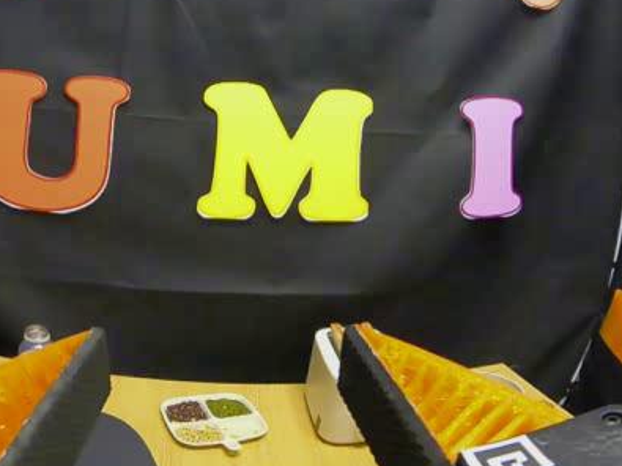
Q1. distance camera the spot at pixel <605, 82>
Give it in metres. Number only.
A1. 0.975

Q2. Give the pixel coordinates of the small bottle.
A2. <37, 334>

